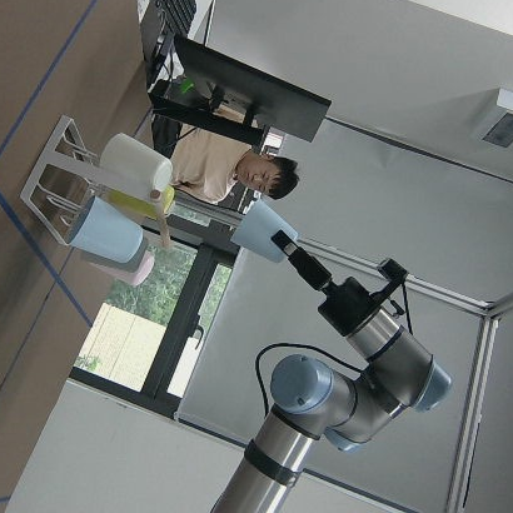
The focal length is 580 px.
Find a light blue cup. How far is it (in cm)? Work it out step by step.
Position in the image: (260, 222)
Edges: (254, 251), (278, 216)
Size in the image = √((278 − 254)² + (251 − 216)²) = 42 px
Physical size ≈ 6.8 cm
Distance from the camera = focal length × physical size / size in the image = 580 × 6.8 / 42 = 93.9 cm
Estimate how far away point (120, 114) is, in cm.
103.9
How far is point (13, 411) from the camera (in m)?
1.045
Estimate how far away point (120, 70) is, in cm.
95.9
